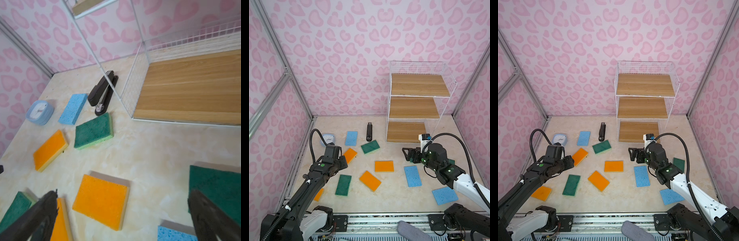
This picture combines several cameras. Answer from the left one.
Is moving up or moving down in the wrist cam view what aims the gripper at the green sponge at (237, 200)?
down
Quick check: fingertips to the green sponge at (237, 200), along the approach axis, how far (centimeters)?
5.9
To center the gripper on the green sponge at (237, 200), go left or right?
right
